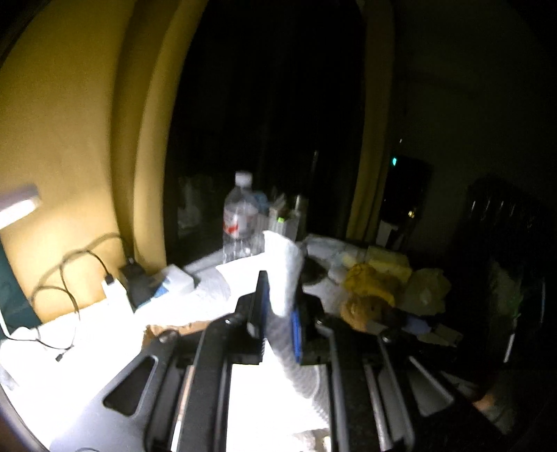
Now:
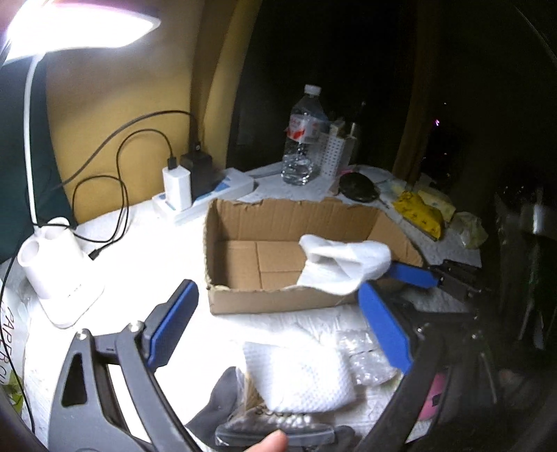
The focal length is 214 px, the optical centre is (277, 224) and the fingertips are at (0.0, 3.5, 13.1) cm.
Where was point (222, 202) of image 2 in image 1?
[155, 327]
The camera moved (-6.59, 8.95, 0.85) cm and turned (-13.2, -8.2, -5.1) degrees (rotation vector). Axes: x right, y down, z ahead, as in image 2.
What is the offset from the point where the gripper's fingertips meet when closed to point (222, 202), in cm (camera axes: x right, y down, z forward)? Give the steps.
Match in image 1: (155, 327)
Lens distortion: too large to triangulate
Estimated depth ≈ 25.4 cm
Right of the camera ≈ -6.7 cm
Down from the camera ≈ -2.7 cm
From the fingertips = (right, down, depth) - fingertips = (-6.7, -2.7, 25.4) - (0.0, 3.5, 13.1) = (-6.7, -6.2, 12.3) cm
Is that point where the fingertips would close? no
